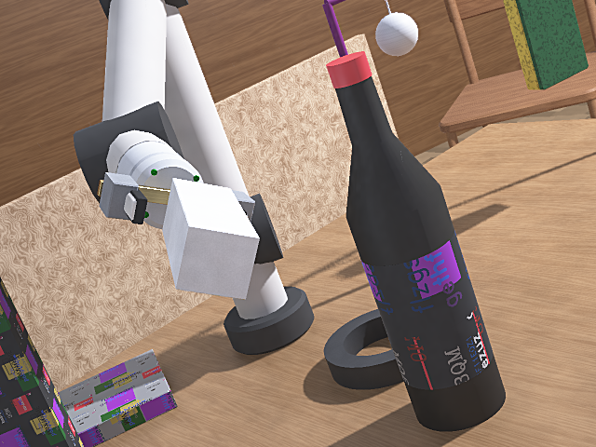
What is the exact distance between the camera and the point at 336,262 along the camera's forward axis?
44.78 inches

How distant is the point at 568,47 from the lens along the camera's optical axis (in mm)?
1060

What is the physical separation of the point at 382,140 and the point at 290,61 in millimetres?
3034

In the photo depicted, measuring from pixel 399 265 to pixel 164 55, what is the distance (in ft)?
1.153

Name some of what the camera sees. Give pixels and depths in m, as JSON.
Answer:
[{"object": "block", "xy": [209, 240], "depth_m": 0.542}, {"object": "ball", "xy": [397, 34], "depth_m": 0.968}]

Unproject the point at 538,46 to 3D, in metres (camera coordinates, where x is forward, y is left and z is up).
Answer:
(1.042, -0.280, 0.206)

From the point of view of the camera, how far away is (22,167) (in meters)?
3.326

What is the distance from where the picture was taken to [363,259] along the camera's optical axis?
0.686 m

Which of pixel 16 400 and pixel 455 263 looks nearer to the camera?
pixel 455 263

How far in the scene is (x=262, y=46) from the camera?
3.577m

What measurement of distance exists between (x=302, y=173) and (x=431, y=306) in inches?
35.49

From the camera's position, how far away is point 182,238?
0.557 m

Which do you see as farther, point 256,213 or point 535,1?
point 535,1

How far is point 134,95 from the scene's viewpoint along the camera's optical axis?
816 mm

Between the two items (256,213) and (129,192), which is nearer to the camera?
(129,192)

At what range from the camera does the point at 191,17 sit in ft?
11.337

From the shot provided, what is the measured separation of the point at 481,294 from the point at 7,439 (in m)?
0.477

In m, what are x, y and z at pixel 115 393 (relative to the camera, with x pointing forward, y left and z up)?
(0.947, 0.192, -0.180)
